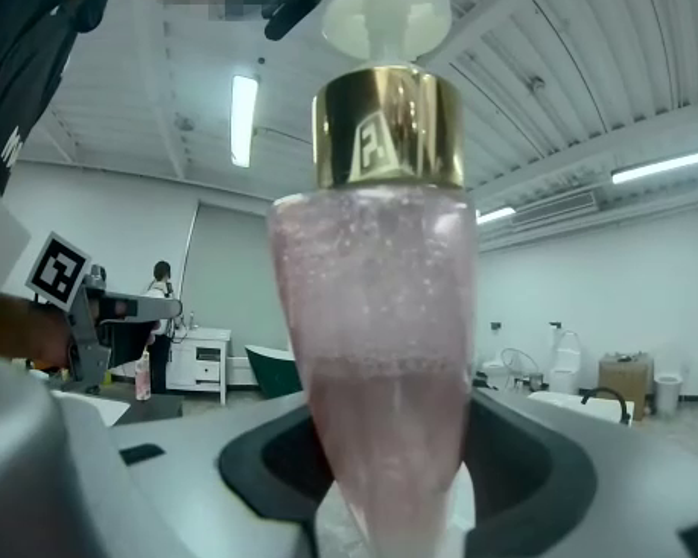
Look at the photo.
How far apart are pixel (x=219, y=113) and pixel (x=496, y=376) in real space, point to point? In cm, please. About 503.2 centimeters.
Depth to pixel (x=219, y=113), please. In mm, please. About 1987 millimeters.
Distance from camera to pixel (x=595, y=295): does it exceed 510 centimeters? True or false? False.
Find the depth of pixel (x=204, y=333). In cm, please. About 275.8 centimeters.
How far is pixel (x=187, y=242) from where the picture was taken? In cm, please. About 317.7 centimeters.
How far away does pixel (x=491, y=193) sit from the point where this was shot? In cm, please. About 243.0 centimeters.
